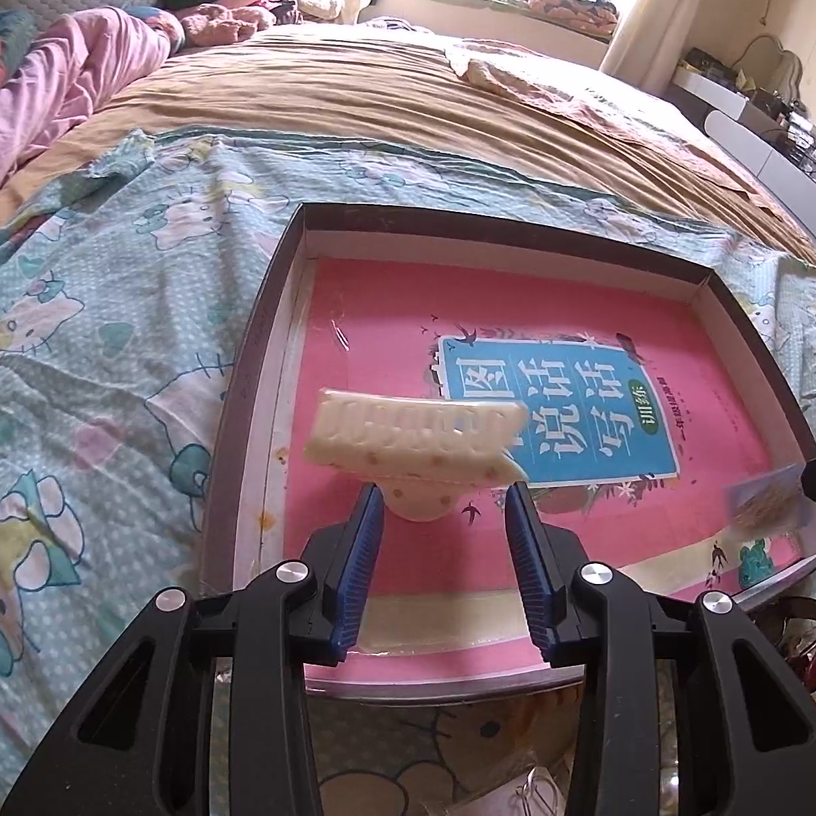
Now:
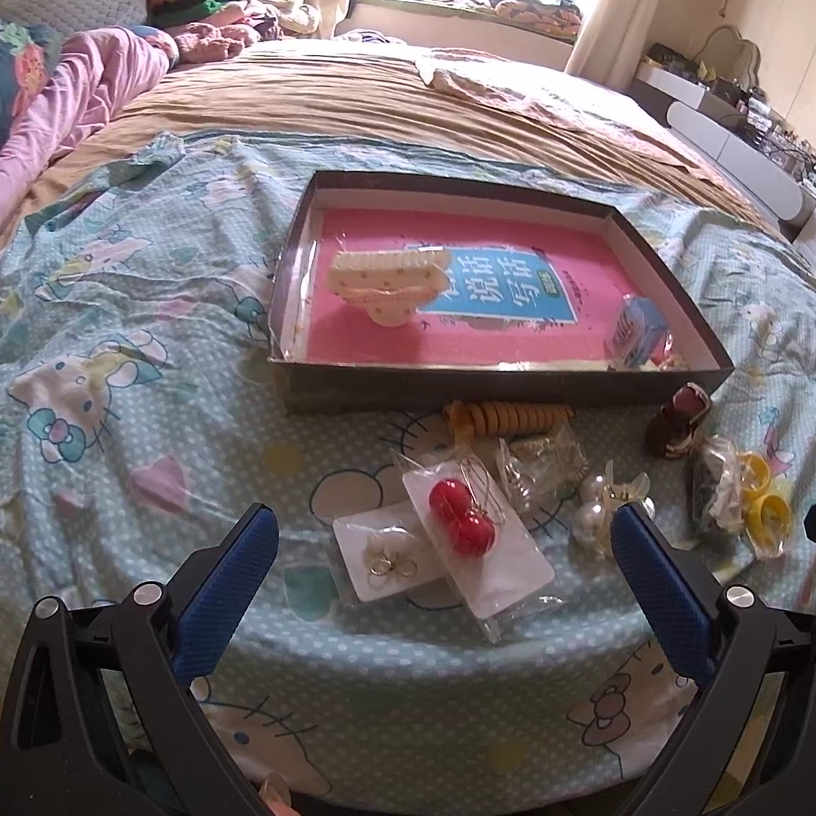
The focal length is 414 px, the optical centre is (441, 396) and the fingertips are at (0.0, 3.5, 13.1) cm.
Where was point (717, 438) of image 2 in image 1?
[810, 624]
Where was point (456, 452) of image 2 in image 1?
[515, 763]
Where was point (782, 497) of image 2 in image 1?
out of view
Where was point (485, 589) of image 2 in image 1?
out of view
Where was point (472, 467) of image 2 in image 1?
[535, 788]
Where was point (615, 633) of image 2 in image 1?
out of view
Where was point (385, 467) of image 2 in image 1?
[410, 765]
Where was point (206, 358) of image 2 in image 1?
[131, 566]
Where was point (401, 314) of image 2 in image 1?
[437, 502]
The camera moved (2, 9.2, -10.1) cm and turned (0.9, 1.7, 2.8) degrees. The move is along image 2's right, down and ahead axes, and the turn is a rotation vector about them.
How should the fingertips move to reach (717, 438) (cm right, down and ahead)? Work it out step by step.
In image 1: (810, 624)
Lens distortion: too large to triangulate
Depth ≈ 22.7 cm
Right of the camera ≈ 18.1 cm
Down from the camera ≈ 2.8 cm
From the fingertips = (right, down, depth) - fingertips = (18.1, 2.8, 22.7) - (0.0, 3.5, 13.1) = (18.1, -0.7, 9.6) cm
Between the fingers? no
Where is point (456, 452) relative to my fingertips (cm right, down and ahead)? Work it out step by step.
In image 1: (515, 763)
Lens distortion: too large to triangulate
Depth ≈ 18.8 cm
Right of the camera = (x - centre x) * depth / focal length = (456 - 441) * 18.8 / 414 = 0.7 cm
Down from the camera = (y - centre y) * depth / focal length = (452 - 396) * 18.8 / 414 = 2.5 cm
From the fingertips = (right, down, depth) - fingertips = (0.7, 2.5, 18.8) - (0.0, 3.5, 13.1) = (0.7, -1.0, 5.7) cm
Between the fingers? no
